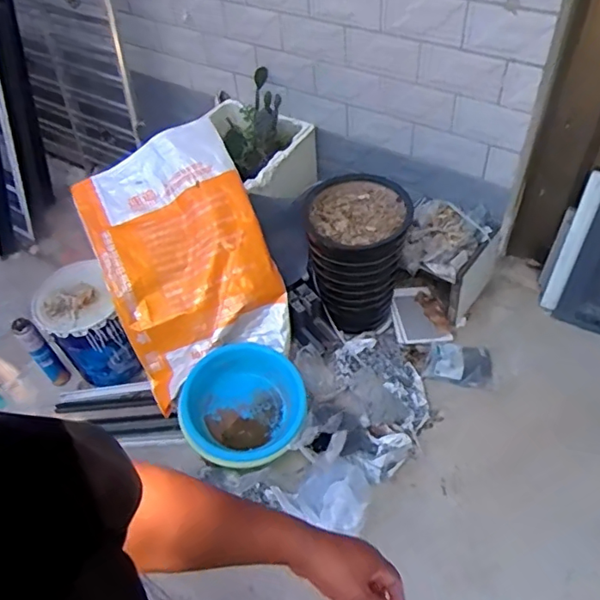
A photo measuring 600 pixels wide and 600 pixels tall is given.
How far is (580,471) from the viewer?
1523 millimetres

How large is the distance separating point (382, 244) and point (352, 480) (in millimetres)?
668

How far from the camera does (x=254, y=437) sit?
165.5 centimetres

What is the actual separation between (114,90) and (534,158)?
181.0 centimetres

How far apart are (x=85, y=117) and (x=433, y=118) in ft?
5.62

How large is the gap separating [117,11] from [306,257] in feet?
4.18

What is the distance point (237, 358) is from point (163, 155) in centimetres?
71.0

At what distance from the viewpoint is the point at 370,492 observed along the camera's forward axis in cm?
152.3

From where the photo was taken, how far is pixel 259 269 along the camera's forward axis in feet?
5.49

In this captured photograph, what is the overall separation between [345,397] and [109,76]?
176.6 centimetres

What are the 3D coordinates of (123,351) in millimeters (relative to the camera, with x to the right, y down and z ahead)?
(-579, 168, 1773)

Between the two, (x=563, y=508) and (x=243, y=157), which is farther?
(x=243, y=157)

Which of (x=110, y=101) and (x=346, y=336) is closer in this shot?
(x=346, y=336)

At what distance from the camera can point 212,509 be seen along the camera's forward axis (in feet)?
1.90

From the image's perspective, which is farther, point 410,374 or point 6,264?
point 6,264

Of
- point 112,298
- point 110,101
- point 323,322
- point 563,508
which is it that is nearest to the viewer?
point 563,508

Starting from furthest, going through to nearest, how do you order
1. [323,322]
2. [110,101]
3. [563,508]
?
[110,101] → [323,322] → [563,508]

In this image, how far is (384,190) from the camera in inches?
65.55

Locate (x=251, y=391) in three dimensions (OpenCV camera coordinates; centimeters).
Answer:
(-15.3, 28.8, 169.8)

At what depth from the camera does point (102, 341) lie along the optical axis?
1712mm

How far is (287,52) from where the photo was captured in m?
1.87

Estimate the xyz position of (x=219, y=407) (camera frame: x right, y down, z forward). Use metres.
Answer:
(-0.250, 0.333, 1.685)

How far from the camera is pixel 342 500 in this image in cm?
143.5
